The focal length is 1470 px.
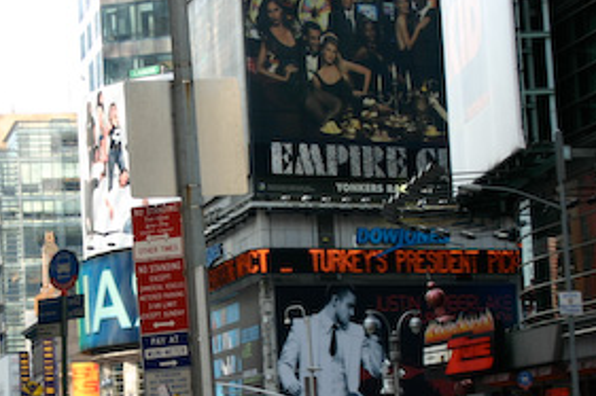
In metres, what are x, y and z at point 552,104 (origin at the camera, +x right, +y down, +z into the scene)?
(8.83, -3.23, 52.41)

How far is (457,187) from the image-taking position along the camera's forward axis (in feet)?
186

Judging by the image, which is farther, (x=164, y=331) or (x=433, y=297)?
(x=433, y=297)

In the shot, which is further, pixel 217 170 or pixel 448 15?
pixel 448 15

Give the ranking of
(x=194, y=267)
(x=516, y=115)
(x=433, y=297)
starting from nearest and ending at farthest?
(x=194, y=267) → (x=516, y=115) → (x=433, y=297)

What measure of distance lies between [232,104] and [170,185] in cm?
82

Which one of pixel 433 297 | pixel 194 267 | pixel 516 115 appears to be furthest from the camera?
pixel 433 297

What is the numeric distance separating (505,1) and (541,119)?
441 centimetres

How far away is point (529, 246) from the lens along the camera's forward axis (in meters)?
56.0

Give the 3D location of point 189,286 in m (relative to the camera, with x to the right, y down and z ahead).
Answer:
(-0.84, 0.69, 11.37)

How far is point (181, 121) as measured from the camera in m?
11.2

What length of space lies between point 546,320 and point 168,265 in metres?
45.7

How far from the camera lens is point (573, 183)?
52.5 m

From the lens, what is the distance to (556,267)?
54182mm

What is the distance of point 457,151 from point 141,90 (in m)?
48.8

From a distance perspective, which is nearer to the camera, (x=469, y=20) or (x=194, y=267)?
(x=194, y=267)

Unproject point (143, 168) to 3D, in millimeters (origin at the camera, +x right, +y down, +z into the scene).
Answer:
(-1170, -226, 11095)

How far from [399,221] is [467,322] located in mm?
5720

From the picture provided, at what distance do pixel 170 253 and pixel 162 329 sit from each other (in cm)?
63

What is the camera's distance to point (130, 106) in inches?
434

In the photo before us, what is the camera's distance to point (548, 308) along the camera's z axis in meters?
55.5

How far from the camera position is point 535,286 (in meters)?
56.0

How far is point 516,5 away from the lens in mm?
53391
